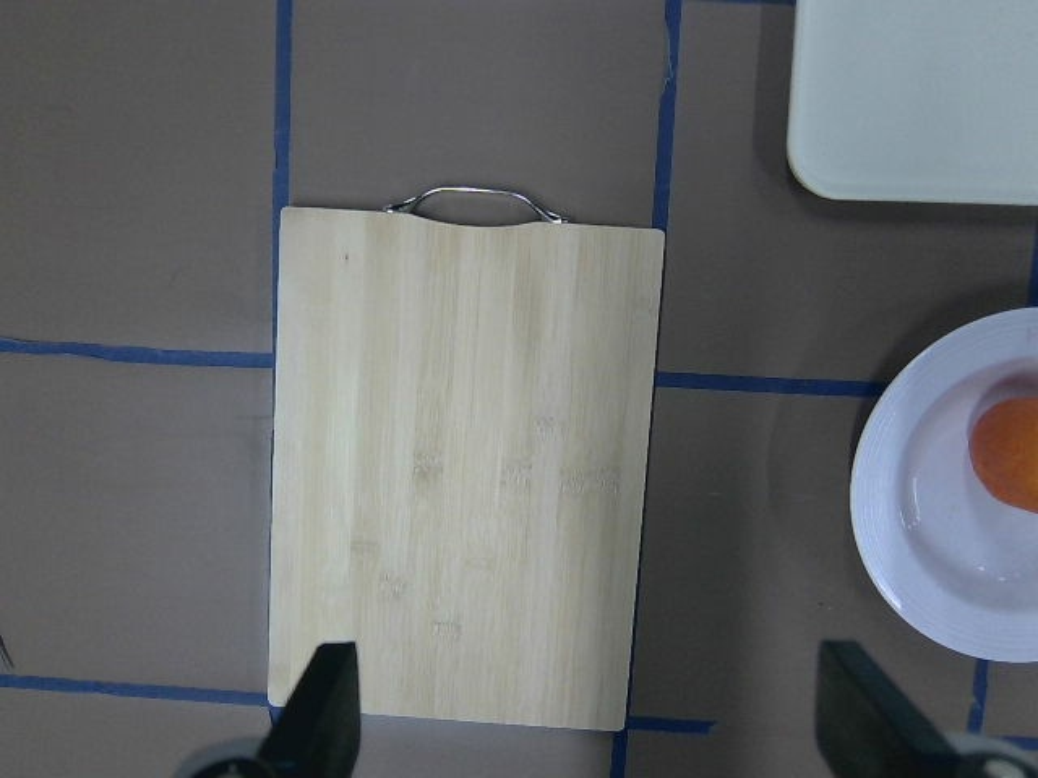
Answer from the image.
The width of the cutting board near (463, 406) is 24 centimetres.
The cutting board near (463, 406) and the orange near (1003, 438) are 32 centimetres apart.
